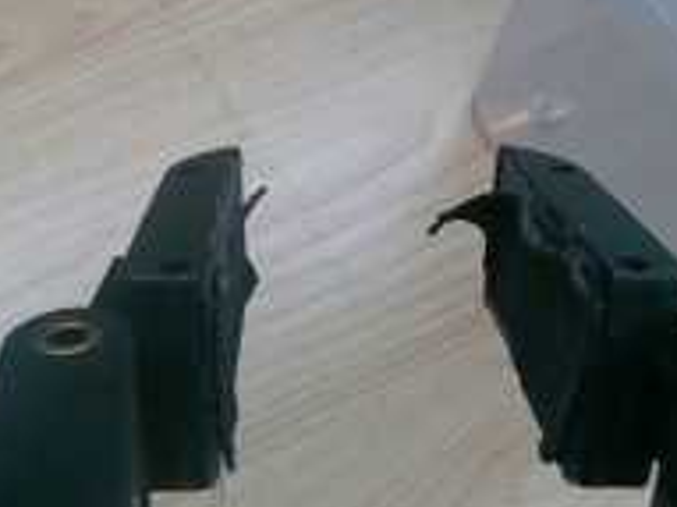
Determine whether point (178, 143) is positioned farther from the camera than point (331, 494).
Yes.
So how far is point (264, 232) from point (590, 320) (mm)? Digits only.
186
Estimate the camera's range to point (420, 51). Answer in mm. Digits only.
300
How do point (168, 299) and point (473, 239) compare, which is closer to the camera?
point (168, 299)
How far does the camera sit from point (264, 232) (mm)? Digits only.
260
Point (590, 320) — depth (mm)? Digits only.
82
